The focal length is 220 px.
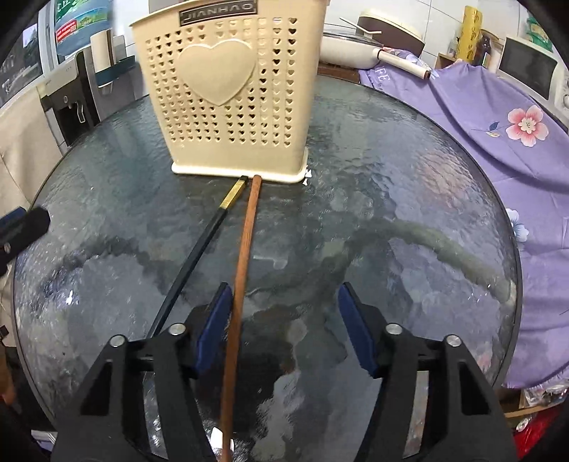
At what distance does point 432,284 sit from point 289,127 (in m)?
0.159

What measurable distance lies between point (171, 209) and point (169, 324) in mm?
96

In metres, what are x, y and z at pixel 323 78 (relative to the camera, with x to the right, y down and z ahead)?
(0.099, -0.382, 0.449)

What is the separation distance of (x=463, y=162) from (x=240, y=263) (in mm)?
362

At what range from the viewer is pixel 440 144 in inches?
10.92

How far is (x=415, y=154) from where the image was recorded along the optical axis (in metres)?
0.243

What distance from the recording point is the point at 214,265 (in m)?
0.139

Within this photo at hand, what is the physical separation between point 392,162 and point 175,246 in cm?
23.6

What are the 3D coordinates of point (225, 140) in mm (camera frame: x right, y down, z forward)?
(-47, -72, 161)

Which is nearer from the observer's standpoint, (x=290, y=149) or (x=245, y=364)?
(x=245, y=364)

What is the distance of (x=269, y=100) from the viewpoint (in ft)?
0.425

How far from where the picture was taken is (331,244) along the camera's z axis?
153 millimetres

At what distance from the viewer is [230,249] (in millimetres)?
147

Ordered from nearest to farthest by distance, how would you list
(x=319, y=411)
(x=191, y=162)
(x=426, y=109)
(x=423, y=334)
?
(x=319, y=411), (x=423, y=334), (x=191, y=162), (x=426, y=109)

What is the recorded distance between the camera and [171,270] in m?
0.133

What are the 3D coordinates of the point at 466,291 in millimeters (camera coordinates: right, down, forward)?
(151, 51, 129)

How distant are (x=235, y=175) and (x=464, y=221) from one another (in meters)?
0.240

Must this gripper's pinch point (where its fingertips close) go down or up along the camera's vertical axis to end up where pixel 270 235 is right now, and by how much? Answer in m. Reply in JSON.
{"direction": "up", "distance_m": 0.033}

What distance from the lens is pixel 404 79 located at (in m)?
0.489

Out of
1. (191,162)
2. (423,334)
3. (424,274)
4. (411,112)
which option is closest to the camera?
(423,334)

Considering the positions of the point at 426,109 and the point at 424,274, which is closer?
the point at 424,274

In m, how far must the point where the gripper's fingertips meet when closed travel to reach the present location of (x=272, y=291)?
0.009

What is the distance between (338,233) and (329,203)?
0.031m

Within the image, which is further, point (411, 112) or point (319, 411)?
point (411, 112)

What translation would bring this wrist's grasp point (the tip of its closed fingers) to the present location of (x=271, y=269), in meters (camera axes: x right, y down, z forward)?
(-0.010, -0.011, 0.010)

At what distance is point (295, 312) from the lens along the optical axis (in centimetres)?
12.3

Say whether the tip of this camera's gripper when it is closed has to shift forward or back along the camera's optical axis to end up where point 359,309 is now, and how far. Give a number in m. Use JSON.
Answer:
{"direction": "back", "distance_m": 0.041}
